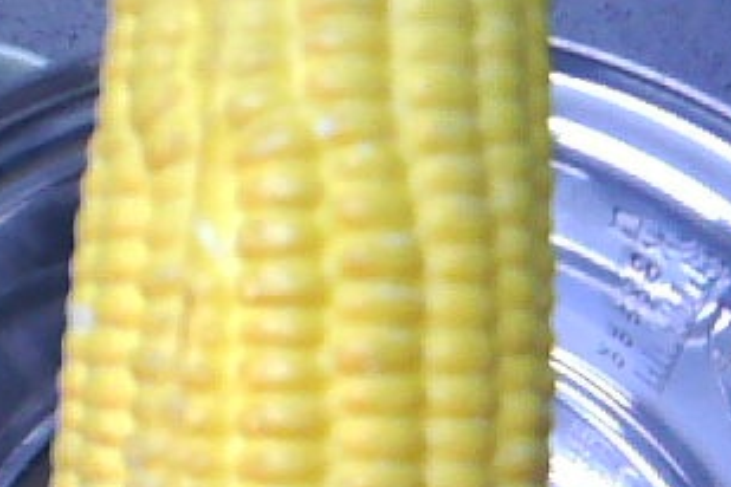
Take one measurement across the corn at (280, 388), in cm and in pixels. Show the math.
Real span ≈ 4.5 cm
Endpoints: (62, 386), (552, 392)
Span in the image = √((552 − 62)² + (392 − 386)²) = 490 px
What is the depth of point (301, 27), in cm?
9.9
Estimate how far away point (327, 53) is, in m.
0.10
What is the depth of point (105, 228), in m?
0.11
